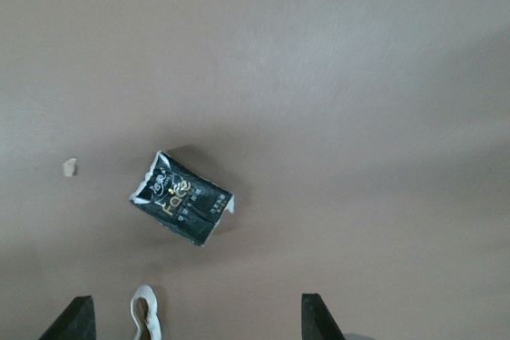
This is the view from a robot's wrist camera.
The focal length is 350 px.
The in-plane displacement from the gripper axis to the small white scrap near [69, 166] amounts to 5.0 in left and 1.8 in up.
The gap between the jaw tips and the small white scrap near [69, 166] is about 8.4 in.
